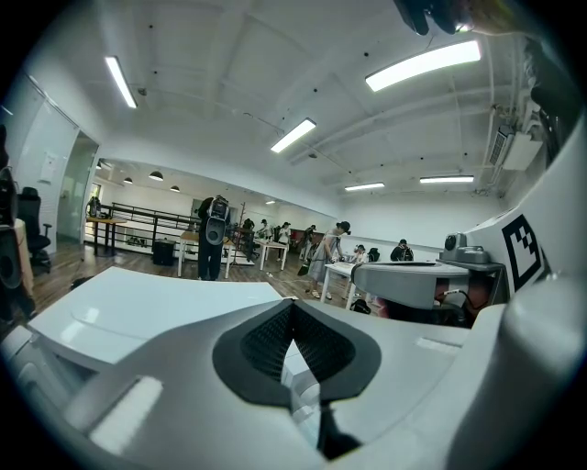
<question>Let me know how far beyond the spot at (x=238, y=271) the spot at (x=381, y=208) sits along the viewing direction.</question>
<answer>Roughly 0.92 meters</answer>
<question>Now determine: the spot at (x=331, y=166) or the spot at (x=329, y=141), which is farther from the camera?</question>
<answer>The spot at (x=331, y=166)</answer>
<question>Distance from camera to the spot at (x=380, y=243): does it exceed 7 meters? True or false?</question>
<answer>False</answer>
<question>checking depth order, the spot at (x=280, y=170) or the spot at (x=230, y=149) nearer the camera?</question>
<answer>The spot at (x=230, y=149)</answer>
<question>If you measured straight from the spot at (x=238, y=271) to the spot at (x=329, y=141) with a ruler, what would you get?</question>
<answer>Roughly 3.71 meters</answer>
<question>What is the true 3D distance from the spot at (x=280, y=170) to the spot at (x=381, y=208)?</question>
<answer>Roughly 3.41 meters</answer>
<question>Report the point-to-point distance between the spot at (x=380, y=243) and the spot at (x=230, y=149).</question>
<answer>Roughly 5.16 meters</answer>
